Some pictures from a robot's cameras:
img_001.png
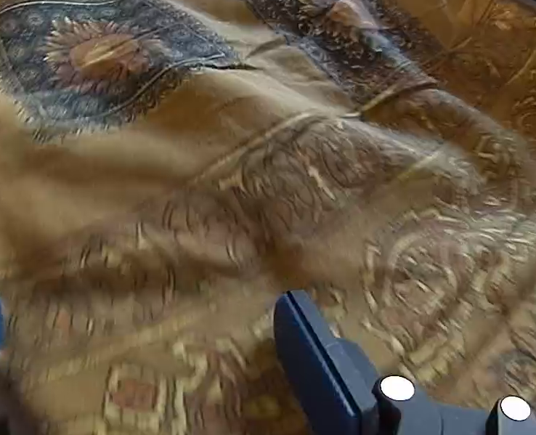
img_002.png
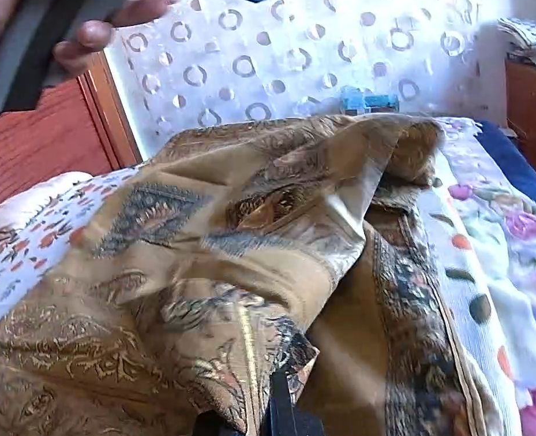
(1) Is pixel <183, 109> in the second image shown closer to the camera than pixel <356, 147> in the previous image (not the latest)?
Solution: nope
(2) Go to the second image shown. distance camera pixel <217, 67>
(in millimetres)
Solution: 2095 mm
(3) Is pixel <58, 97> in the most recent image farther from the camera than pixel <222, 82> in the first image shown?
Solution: yep
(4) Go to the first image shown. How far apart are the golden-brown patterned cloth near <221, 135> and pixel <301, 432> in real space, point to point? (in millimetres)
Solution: 96 mm
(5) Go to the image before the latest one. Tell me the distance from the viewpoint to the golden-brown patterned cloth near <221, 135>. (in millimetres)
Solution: 148 mm
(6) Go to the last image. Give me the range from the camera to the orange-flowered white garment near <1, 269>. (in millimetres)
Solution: 395 mm
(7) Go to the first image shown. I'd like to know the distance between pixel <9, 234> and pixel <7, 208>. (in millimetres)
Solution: 10 mm
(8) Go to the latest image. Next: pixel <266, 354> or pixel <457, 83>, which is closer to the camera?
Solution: pixel <266, 354>
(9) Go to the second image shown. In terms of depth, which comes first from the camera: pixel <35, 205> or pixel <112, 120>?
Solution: pixel <35, 205>
